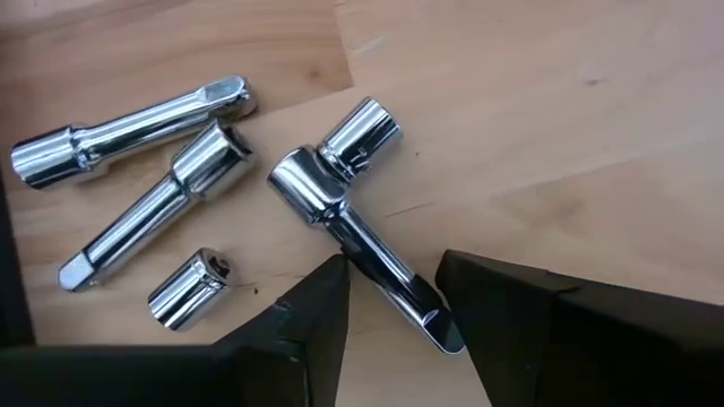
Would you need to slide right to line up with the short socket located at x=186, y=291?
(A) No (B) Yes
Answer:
A
